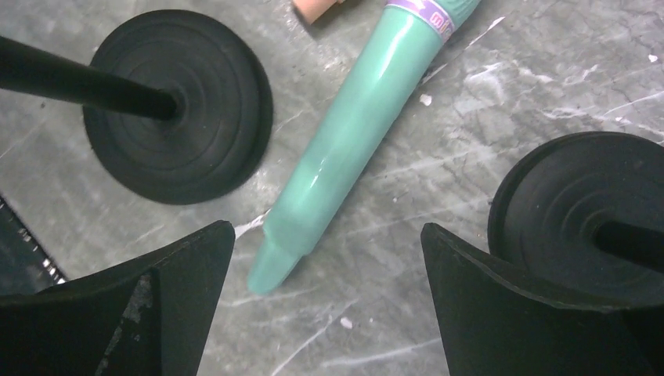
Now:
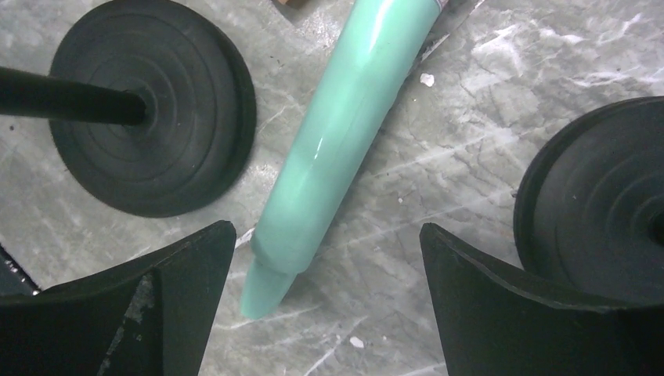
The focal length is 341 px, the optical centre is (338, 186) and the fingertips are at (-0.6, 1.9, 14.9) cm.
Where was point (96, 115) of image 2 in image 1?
[129, 107]
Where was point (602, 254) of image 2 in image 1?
[556, 255]
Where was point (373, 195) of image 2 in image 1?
[372, 193]
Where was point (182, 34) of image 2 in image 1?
[221, 51]
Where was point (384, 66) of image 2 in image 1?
[393, 86]
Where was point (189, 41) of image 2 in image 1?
[225, 58]
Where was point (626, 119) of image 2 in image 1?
[581, 147]
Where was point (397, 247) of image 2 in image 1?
[388, 241]
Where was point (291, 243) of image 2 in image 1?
[298, 230]
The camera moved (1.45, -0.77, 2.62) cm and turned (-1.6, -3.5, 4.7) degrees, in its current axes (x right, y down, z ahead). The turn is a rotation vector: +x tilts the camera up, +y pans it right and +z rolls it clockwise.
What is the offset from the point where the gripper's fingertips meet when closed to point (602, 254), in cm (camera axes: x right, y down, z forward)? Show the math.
Same point in image 1: (556, 255)
Lens distortion: small
With the camera's turn undone = (556, 255) rotated by (1.6, 3.5, -4.7) degrees = (590, 228)
Parallax in y = 228 - 254 = -26 px
Pixels from centre = 228 - 186 = 42 px
Depth = (focal length × move down - pixels from centre × move ahead) / parallax = (341 × (-0.77) - 42 × 2.62) / (-26) = (-262.57 - 110.04) / (-26) = -372.61 / (-26) = 14.3 cm
Right of the camera ≈ 11.3 cm
Down from the camera ≈ 2.9 cm
Offset = (right, down, depth) - fingertips = (11.3, 2.9, 14.3) - (-0.6, 1.9, 14.9) = (11.9, 1.0, -0.6) cm
Would the fingertips close on that exact spot? no
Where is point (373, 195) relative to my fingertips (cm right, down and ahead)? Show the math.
Same point in image 1: (372, 193)
Lens distortion: small
With the camera's turn undone = (372, 193) rotated by (1.6, 3.5, -4.7) degrees = (393, 180)
Parallax in x = 393 - 373 = 20 px
Pixels from centre = 393 - 338 = 55 px
Depth = (focal length × move right - pixels from centre × move ahead) / parallax = (341 × 1.45 - 55 × 2.62) / 20 = (494.45 - 144.1) / 20 = 350.35 / 20 = 17.5 cm
Right of the camera = (x - centre x) × depth / focal length = (373 - 338) × 17.5 / 341 = 1.8 cm
Down from the camera = (y - centre y) × depth / focal length = (195 - 186) × 17.5 / 341 = 0.5 cm
Offset = (right, down, depth) - fingertips = (1.8, 0.5, 17.5) - (-0.6, 1.9, 14.9) = (2.4, -1.4, 2.6) cm
Would the fingertips close on that exact spot? no
